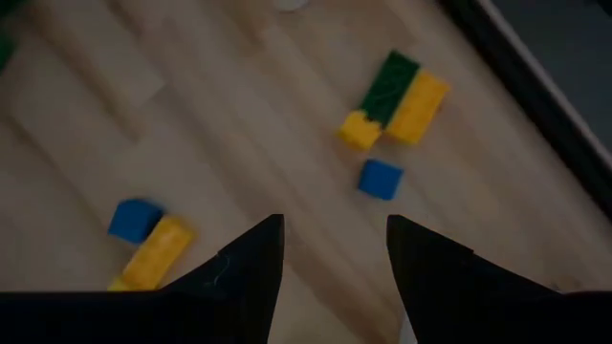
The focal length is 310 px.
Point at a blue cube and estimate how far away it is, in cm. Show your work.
Pixel: (381, 175)
Edges: (362, 173), (397, 186)
Apparent size = √((397 - 362)² + (186 - 173)²) = 37 px
True size ≈ 3.2 cm
Depth = focal length · true size / apparent size = 310 · 3.2 / 37 = 26.8 cm
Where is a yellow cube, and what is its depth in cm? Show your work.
Pixel: (360, 132)
Edges: (346, 120), (374, 141)
Apparent size = √((374 - 346)² + (141 - 120)²) = 35 px
True size ≈ 3.1 cm
Depth = focal length · true size / apparent size = 310 · 3.1 / 35 = 27.5 cm
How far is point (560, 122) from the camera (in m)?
0.29
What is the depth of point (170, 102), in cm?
29.9
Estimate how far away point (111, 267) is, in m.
0.30
